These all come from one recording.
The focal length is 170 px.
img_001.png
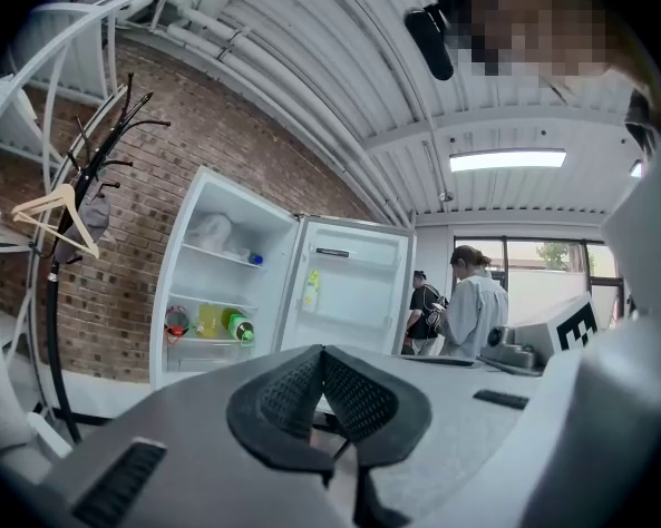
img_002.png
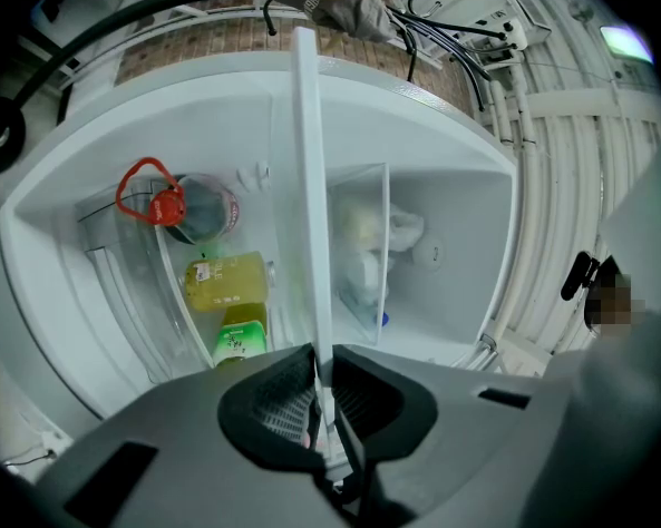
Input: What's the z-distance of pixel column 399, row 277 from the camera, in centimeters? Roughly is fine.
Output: 57 centimetres
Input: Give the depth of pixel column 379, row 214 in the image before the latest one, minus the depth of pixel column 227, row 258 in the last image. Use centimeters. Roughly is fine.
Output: 230 centimetres
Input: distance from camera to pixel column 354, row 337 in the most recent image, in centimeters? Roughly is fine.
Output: 43 centimetres
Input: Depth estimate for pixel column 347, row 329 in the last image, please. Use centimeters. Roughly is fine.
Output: 46 centimetres
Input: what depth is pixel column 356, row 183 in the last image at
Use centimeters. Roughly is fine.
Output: 42 centimetres
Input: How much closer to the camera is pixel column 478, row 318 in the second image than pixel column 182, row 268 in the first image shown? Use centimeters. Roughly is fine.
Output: 39 centimetres
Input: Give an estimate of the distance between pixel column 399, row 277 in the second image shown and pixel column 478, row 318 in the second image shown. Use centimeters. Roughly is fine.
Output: 29 centimetres
